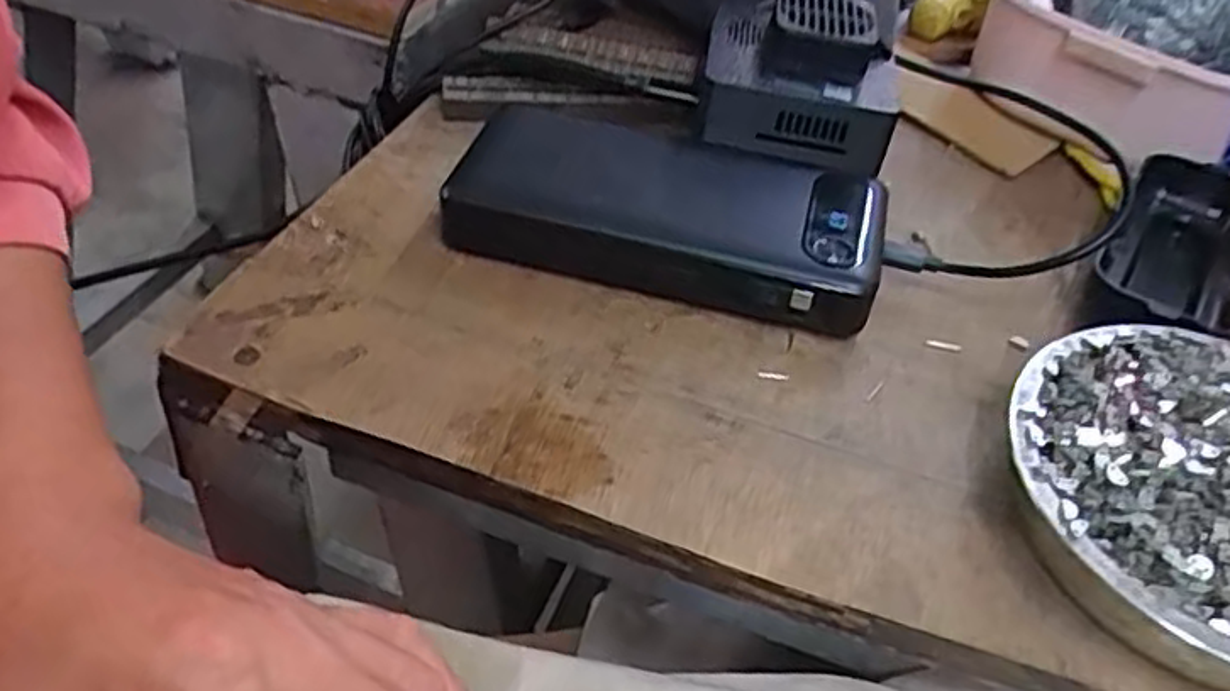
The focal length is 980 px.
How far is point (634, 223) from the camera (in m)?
0.339
